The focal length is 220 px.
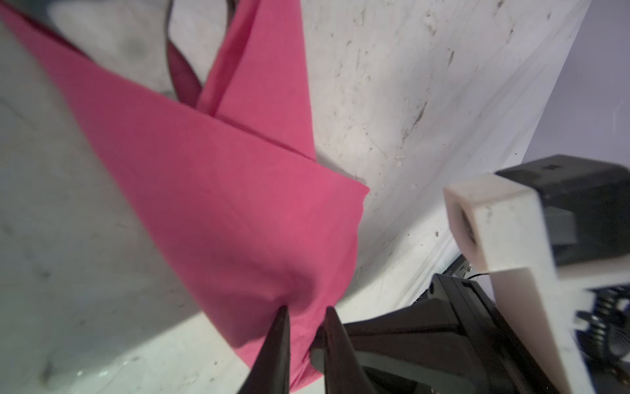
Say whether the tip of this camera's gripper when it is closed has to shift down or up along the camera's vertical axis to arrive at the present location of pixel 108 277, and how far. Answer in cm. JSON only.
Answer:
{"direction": "up", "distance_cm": 2.7}

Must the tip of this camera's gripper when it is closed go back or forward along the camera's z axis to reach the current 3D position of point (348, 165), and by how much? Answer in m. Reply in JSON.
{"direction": "forward", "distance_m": 0.021}

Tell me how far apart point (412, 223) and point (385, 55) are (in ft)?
0.450

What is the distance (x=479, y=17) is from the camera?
0.142 m

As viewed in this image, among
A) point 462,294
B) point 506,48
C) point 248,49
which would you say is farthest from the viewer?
point 506,48

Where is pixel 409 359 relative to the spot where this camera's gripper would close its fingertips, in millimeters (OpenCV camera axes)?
(48, 21, 9)

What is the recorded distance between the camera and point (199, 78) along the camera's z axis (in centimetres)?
6.2

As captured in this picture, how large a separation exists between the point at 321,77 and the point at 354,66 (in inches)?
0.74

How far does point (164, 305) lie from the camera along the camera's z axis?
0.270 feet

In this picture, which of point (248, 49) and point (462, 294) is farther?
point (462, 294)

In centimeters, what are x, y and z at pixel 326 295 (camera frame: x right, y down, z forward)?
(1.0, 5.5, 12.8)

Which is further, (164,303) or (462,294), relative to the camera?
(462,294)

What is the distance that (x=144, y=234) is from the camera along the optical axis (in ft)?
0.229

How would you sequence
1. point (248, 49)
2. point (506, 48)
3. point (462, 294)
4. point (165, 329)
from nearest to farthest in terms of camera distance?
point (248, 49), point (165, 329), point (462, 294), point (506, 48)

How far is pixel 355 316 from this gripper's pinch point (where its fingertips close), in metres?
0.118

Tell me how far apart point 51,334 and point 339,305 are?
5.82 inches

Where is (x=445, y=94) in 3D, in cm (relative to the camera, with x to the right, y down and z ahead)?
(9.3, -6.4, 15.0)

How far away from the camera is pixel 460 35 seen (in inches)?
5.38

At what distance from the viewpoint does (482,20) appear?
0.147 meters

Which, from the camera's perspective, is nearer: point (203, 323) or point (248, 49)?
point (248, 49)

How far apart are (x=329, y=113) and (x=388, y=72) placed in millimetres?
41

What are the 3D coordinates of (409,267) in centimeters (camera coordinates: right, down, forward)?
(10.6, 7.2, 23.4)

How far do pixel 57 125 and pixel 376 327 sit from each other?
14.6 cm

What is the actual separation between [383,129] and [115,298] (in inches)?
5.23

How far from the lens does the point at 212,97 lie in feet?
0.209

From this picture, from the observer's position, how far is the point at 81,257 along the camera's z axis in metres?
0.062

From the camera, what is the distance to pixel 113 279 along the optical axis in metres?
0.069
